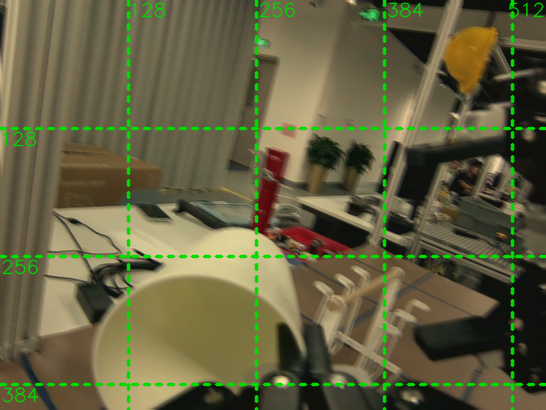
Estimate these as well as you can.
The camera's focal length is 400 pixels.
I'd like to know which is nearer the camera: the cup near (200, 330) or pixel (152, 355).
pixel (152, 355)
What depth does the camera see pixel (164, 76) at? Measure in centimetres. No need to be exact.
394 cm
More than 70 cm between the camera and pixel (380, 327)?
no
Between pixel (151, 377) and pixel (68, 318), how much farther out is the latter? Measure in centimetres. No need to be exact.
56 cm
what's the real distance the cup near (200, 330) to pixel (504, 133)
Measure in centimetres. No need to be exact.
17 cm
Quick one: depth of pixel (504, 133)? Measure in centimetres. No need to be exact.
18 cm
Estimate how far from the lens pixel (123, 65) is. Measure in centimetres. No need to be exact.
359 cm
